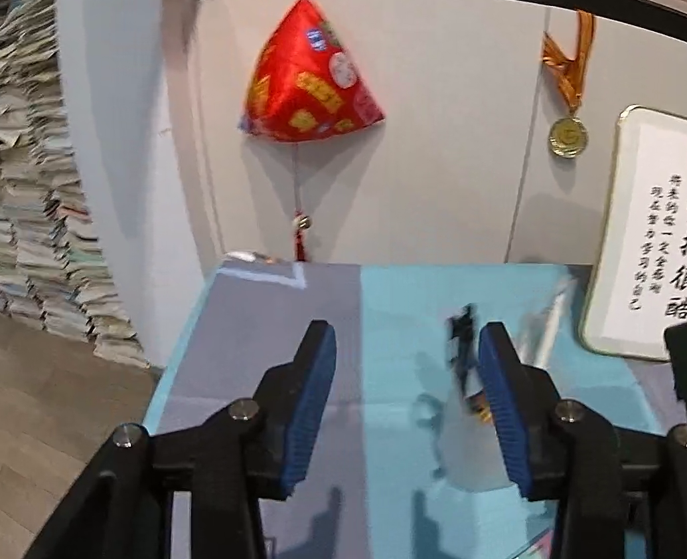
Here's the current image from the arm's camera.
<question>Let me know the depth of the point at 587,171. Answer in cm. Leave out the unit.</question>
<answer>56.2</answer>
<question>From the camera, how far is the point at 589,221, in cm? Leave out the unit.</question>
<answer>61.8</answer>
<question>Say which is nearer to the lens: the point at 587,272 or the point at 231,374.</question>
<answer>point at 231,374</answer>
<question>How far off is the point at 587,171 from the point at 587,272, in cm? Leave out the unit.</question>
<answer>23.6</answer>
<question>The point at 561,172 — depth, in cm? Leave out the unit.</question>
<answer>57.0</answer>
<question>Check which of the point at 387,426 and the point at 522,373 is farther from the camera.</question>
<answer>point at 387,426</answer>
